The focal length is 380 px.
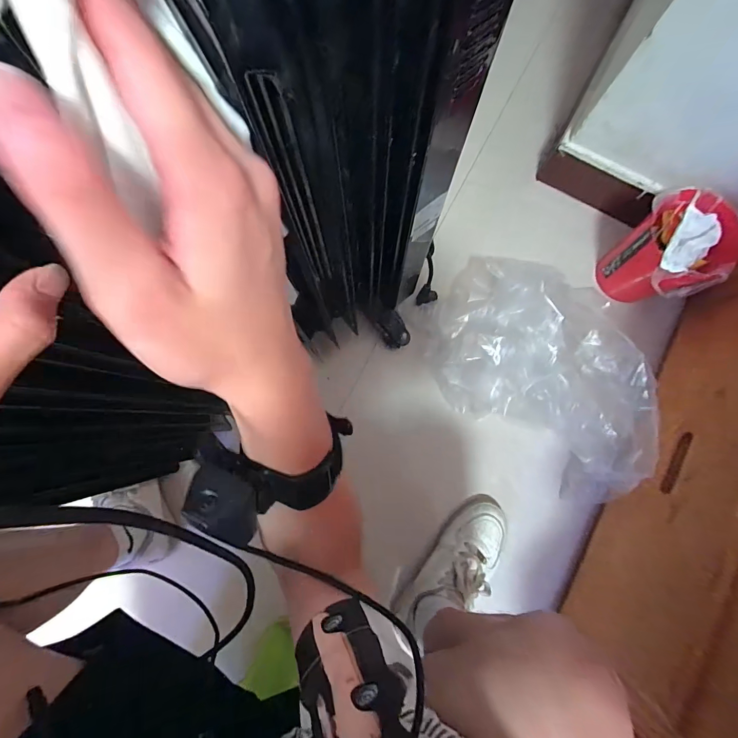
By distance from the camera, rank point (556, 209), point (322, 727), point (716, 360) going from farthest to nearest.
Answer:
point (556, 209) > point (716, 360) > point (322, 727)

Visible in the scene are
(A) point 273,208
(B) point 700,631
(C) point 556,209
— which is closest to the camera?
(A) point 273,208

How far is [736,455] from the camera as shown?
495 millimetres

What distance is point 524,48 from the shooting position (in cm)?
82.8

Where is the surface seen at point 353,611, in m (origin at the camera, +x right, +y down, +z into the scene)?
(-0.011, 0.183, 0.289)

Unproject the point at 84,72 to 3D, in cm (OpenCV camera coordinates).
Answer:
(-8.1, -8.5, 10.9)

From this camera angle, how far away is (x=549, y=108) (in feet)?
2.63

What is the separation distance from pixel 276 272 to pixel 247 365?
0.04 m

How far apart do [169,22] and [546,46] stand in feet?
3.25

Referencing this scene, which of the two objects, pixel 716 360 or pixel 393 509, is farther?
pixel 393 509

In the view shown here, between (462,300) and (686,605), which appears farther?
(462,300)

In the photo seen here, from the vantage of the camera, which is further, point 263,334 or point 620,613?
point 620,613

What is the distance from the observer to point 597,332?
0.61 m

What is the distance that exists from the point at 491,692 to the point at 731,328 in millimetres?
655

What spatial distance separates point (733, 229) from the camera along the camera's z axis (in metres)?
0.58

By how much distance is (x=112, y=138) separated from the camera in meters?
0.12

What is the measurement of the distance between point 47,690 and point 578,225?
963 millimetres

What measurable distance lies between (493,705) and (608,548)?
520 mm

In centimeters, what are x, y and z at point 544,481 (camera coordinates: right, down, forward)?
(31.7, 20.3, 69.2)

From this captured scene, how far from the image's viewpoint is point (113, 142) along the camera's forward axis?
0.12 m

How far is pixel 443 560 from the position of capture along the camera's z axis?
2.054ft

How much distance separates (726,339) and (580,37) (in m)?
0.71

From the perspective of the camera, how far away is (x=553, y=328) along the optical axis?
629 mm
